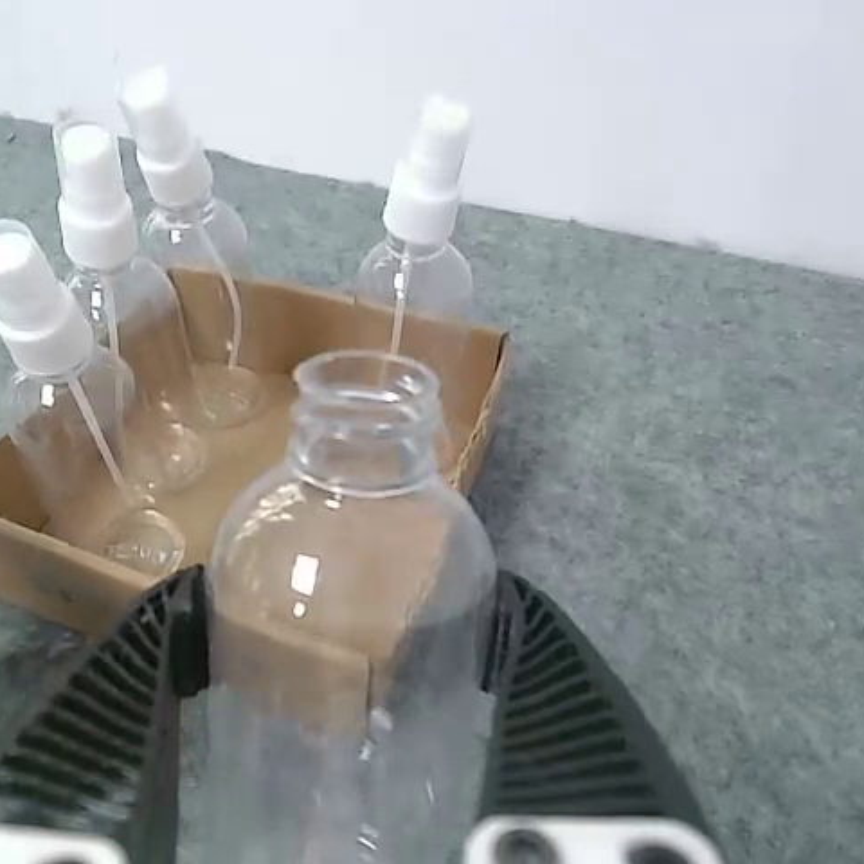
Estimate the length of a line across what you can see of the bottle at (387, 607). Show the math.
Actual size ≈ 4.1 cm
Endpoints: (209, 605), (490, 609)
Apparent size = √((490 - 209)² + (609 - 605)²) = 281 px
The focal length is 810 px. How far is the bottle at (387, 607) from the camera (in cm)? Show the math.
Depth = focal length · actual size / apparent size = 810 · 4.1 / 281 = 11.8 cm
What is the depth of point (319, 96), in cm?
48.0
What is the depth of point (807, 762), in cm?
25.2
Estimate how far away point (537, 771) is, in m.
0.089
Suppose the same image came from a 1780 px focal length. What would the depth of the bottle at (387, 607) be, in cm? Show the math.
Depth = focal length · actual size / apparent size = 1780 · 4.1 / 281 = 26.0 cm
